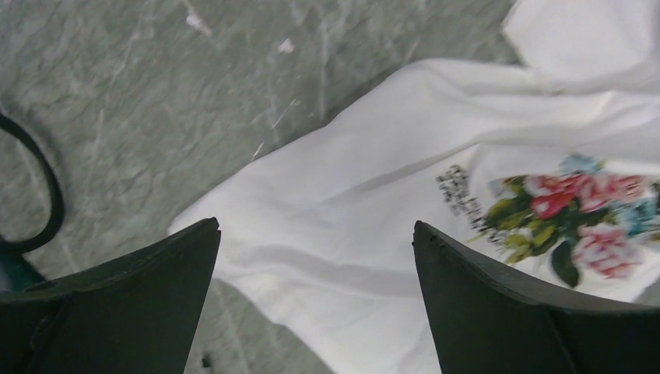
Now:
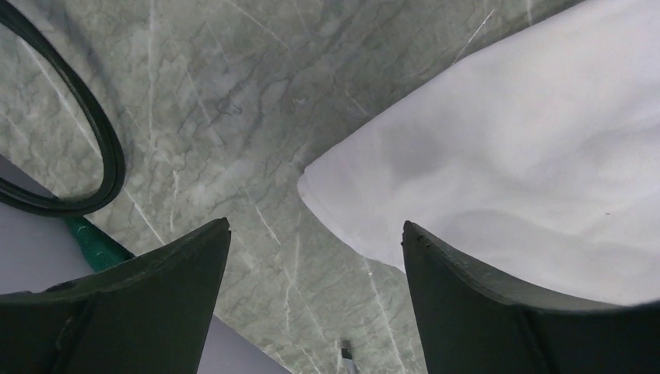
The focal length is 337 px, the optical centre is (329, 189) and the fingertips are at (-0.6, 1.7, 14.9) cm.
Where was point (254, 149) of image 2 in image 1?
[147, 207]
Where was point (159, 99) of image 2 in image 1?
[94, 179]
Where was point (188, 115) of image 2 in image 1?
[109, 188]
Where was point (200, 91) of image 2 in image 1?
[118, 175]
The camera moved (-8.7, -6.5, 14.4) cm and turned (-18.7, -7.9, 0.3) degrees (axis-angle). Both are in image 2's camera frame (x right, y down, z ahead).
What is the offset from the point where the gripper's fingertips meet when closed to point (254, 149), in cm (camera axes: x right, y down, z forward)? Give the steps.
In image 1: (147, 207)
Lens distortion: small
With the camera's turn undone = (147, 207) rotated by (18.7, 7.9, -0.3) degrees = (198, 98)
Parallax in x = 198 - 254 = -56 px
Pixels from centre = 198 - 329 = -131 px
Depth = (focal length * move right - pixels from centre * move ahead) / parallax = (337 * (-8.7) - (-131) * 14.4) / (-56) = (-2931.9 - (-1886.4)) / (-56) = -1045.5 / (-56) = 18.7 cm
Right of the camera = (x - centre x) * depth / focal length = (254 - 329) * 18.7 / 337 = -4.2 cm
Down from the camera = (y - centre y) * depth / focal length = (149 - 189) * 18.7 / 337 = -2.2 cm
From the fingertips = (right, down, depth) - fingertips = (-4.2, -2.2, 18.7) - (-0.6, 1.7, 14.9) = (-3.6, -3.9, 3.8) cm
Between the fingers? no
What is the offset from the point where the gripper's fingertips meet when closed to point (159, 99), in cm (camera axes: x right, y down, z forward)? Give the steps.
In image 1: (94, 179)
Lens distortion: small, but the shift is too small to rely on once the turn is undone
Depth by eye ~ 17.3 cm
Right of the camera = (x - centre x) * depth / focal length = (159 - 329) * 17.3 / 337 = -8.7 cm
Down from the camera = (y - centre y) * depth / focal length = (99 - 189) * 17.3 / 337 = -4.6 cm
From the fingertips = (right, down, depth) - fingertips = (-8.7, -4.6, 17.3) - (-0.6, 1.7, 14.9) = (-8.1, -6.3, 2.4) cm
Between the fingers? no
